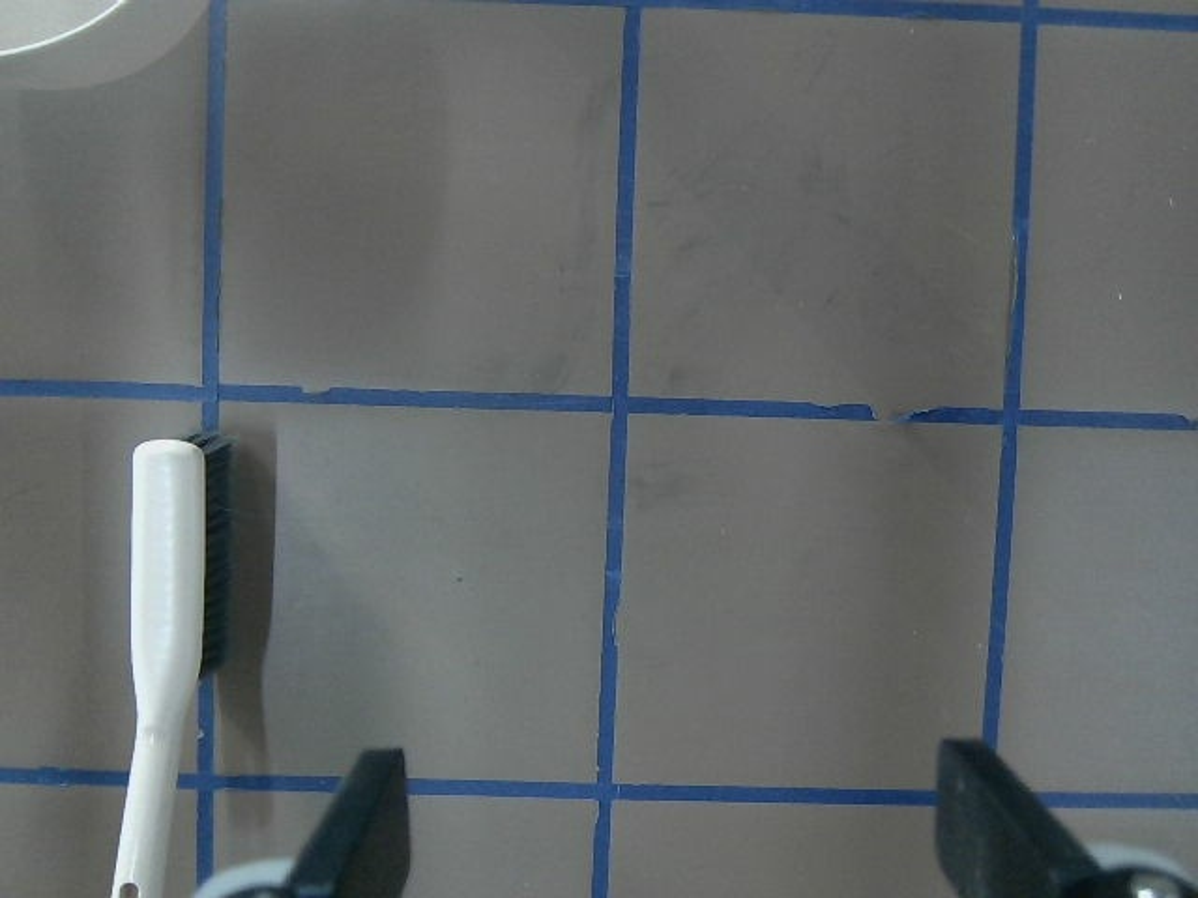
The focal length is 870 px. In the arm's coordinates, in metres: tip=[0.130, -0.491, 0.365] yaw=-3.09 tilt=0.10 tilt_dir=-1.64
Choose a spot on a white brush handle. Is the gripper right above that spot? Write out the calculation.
White brush handle: at (169, 466)
Where the gripper would land: (619, 547)
Offset right in the picture ~ -0.241 m
Offset up in the picture ~ 0.054 m
Picture right, in the arm's axes = (cos(yaw), sin(yaw)) = (cos(-3.09), sin(-3.09)) = (-0.999, -0.052)
Picture up, in the arm's axes = (-sin(yaw), cos(yaw)) = (0.052, -0.999)
Move = offset right * picture right + offset up * picture up = -0.241 * (-0.999, -0.052) + 0.054 * (0.052, -0.999) = (0.244, -0.041) m
Target = tip + move = (0.130, -0.491) + (0.244, -0.041) = (0.374, -0.532) m
Length of the move = sqrt(0.244**2 + (-0.041)**2) = 0.247 m
Lined up (within 0.02 m)? 0.247 >= 0.02, so no
